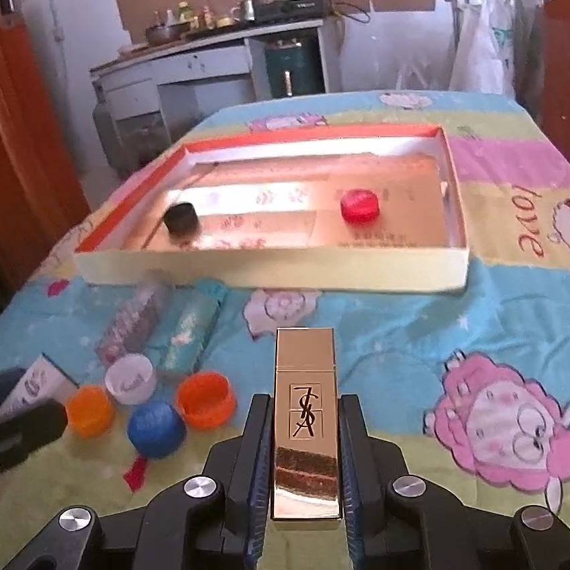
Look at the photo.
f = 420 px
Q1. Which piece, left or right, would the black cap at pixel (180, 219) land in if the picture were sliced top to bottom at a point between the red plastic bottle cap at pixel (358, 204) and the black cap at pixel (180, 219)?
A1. Left

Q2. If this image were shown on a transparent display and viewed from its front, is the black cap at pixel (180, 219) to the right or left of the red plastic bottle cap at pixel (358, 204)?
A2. Left

